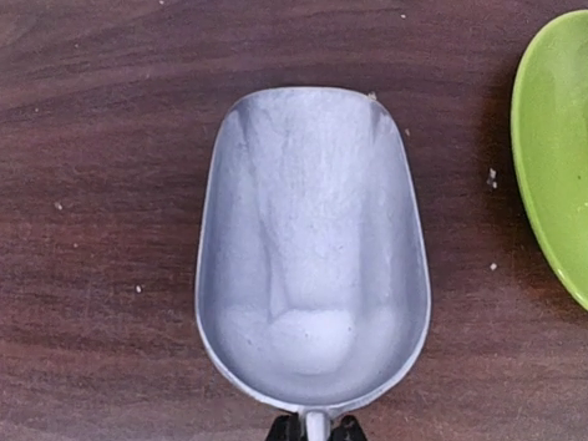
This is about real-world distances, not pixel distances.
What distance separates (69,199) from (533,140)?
0.187 metres

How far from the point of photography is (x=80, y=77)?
0.160 meters

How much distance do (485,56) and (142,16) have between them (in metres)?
0.154

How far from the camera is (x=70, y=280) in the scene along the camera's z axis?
5.92 inches

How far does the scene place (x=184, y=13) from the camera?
165mm

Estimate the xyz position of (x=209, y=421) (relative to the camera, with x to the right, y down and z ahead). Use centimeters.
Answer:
(-3.2, 7.6, 14.6)

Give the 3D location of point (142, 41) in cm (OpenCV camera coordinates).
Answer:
(-6.6, -7.6, 16.3)

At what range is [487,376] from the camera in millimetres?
149

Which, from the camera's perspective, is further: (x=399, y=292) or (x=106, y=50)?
(x=106, y=50)

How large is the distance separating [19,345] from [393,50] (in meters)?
0.200

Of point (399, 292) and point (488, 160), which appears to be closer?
point (399, 292)

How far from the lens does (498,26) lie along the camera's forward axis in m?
0.167

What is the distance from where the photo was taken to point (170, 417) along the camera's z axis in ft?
0.477

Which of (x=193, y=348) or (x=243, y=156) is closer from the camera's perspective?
(x=243, y=156)

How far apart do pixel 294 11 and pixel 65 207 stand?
125mm

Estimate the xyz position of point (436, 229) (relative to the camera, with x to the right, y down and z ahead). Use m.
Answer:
(0.054, 0.004, 0.156)

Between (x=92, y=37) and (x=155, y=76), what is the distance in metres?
0.040

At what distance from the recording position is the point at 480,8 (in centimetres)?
16.8

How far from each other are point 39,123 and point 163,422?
0.134m

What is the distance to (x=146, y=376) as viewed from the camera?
0.147 meters

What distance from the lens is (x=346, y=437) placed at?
0.259 feet
